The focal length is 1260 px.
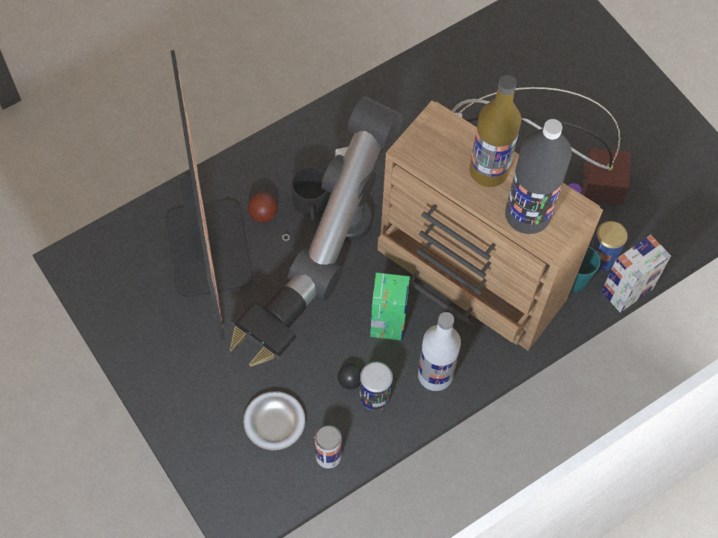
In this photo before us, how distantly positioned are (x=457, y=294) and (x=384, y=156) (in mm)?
466

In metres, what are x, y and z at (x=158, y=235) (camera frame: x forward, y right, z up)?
(2.828, -0.452, 0.075)

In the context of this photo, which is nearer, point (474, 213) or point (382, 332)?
point (474, 213)

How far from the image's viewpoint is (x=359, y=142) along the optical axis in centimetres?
262.7

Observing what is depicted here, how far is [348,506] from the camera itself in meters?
3.431

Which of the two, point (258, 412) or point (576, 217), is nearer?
point (576, 217)

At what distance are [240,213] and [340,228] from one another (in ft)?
1.031

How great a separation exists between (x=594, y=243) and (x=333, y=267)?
22.78 inches

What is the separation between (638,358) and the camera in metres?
3.629

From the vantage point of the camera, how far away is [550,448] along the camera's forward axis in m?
3.509

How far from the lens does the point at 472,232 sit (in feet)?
7.988

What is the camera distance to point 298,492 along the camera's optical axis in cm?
258.0

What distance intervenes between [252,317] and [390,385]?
1.036 ft

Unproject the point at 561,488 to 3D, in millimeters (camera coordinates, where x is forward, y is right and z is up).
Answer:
(2159, 347, -377)

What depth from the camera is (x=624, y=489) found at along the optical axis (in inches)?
109.12

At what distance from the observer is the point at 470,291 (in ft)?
8.758

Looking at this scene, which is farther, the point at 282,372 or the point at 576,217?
the point at 282,372
